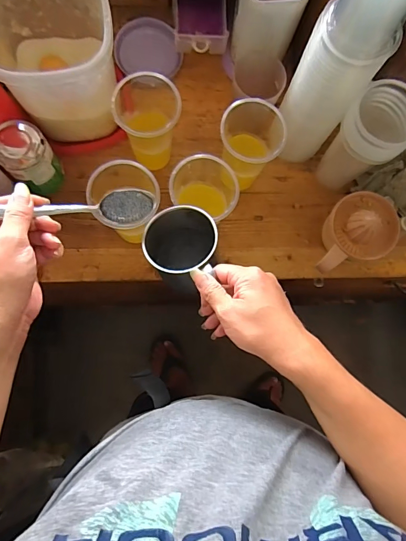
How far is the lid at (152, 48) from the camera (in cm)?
66.4
